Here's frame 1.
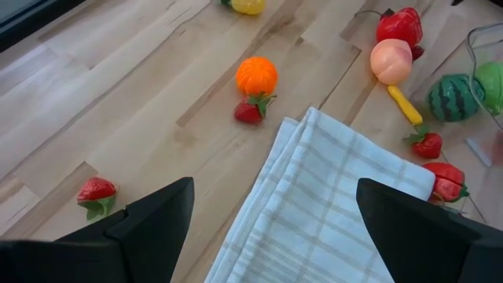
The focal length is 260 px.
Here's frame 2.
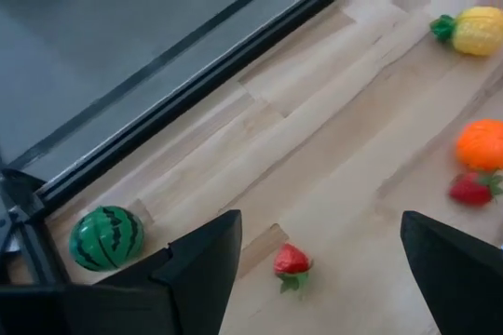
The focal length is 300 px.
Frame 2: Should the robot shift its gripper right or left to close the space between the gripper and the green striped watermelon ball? left
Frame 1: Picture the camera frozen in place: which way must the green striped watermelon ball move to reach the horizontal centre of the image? left
